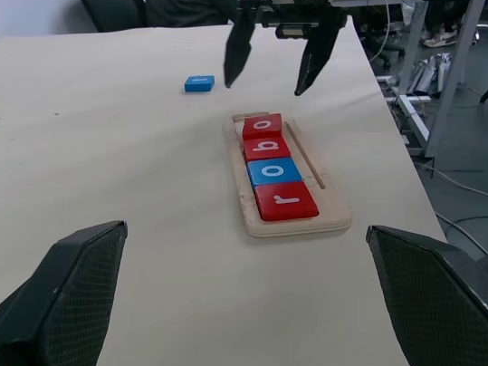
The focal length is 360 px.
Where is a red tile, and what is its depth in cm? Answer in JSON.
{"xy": [289, 201], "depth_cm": 23.4}
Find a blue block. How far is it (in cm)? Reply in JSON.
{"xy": [277, 170], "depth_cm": 26.5}
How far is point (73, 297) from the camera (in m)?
0.067
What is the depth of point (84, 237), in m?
0.080
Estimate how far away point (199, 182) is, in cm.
28.5
